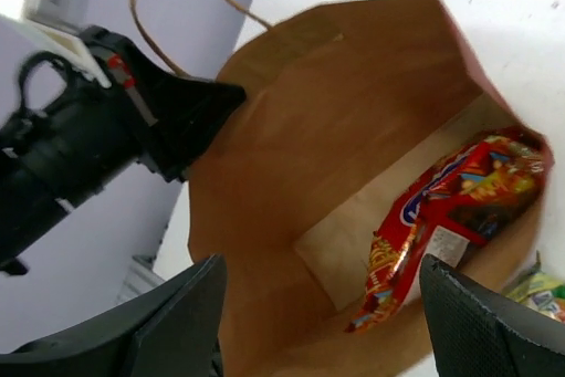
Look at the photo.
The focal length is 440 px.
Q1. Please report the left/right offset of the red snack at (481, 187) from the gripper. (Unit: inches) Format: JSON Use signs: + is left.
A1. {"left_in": -4.6}

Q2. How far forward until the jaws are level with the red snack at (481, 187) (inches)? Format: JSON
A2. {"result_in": 5.2}

